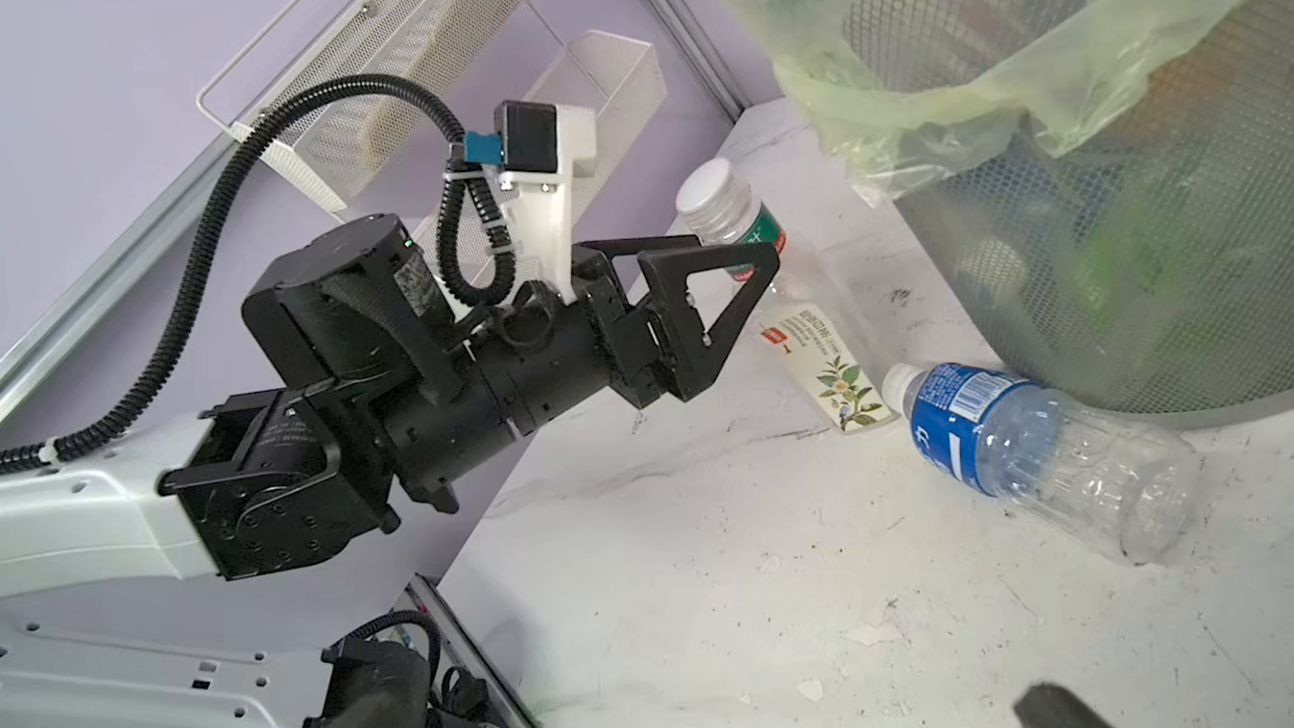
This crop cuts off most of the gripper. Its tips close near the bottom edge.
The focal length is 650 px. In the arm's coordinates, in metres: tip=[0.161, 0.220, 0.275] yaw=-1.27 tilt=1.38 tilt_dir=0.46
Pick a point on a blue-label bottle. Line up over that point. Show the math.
Blue-label bottle: at (1031, 444)
Spot straight below the gripper: below the image
Gap right in the image ≈ 0.042 m
Gap up in the image ≈ 0.171 m
Image right, in the arm's axes = (cos(yaw), sin(yaw)) = (cos(-1.27), sin(-1.27)) = (0.296, -0.955)
Image up, in the arm's axes = (-sin(yaw), cos(yaw)) = (0.955, 0.296)
Move = gap right * image right + gap up * image up = 0.042 * (0.296, -0.955) + 0.171 * (0.955, 0.296) = (0.176, 0.011) m
Target = tip + move = (0.161, 0.220) + (0.176, 0.011) = (0.337, 0.231) m
Length of the move = sqrt(0.176^2 + 0.011^2) = 0.176 m
Lined up to begin with (within 0.02 m)? 0.176 >= 0.02, so no
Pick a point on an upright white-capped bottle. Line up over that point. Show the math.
Upright white-capped bottle: at (727, 204)
Spot straight below the gripper: below the image
Gap right in the image ≈ -0.034 m
Gap up in the image ≈ 0.279 m
Image right, in the arm's axes = (cos(yaw), sin(yaw)) = (cos(-1.27), sin(-1.27)) = (0.296, -0.955)
Image up, in the arm's axes = (-sin(yaw), cos(yaw)) = (0.955, 0.296)
Move = gap right * image right + gap up * image up = -0.034 * (0.296, -0.955) + 0.279 * (0.955, 0.296) = (0.256, 0.115) m
Target = tip + move = (0.161, 0.220) + (0.256, 0.115) = (0.417, 0.335) m
Length of the move = sqrt(0.256^2 + 0.115^2) = 0.281 m
Lined up to begin with (within 0.02 m)? 0.281 >= 0.02, so no
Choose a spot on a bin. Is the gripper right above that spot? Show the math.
Bin: at (1240, 194)
Spot straight below the gripper: below the image
Gap right in the image ≈ 0.144 m
Gap up in the image ≈ 0.166 m
Image right, in the arm's axes = (cos(yaw), sin(yaw)) = (cos(-1.27), sin(-1.27)) = (0.296, -0.955)
Image up, in the arm's axes = (-sin(yaw), cos(yaw)) = (0.955, 0.296)
Move = gap right * image right + gap up * image up = 0.144 * (0.296, -0.955) + 0.166 * (0.955, 0.296) = (0.201, -0.088) m
Target = tip + move = (0.161, 0.220) + (0.201, -0.088) = (0.362, 0.132) m
Length of the move = sqrt(0.201^2 + (-0.088)^2) = 0.219 m
Lined up (within 0.02 m)? 0.219 >= 0.02, so no
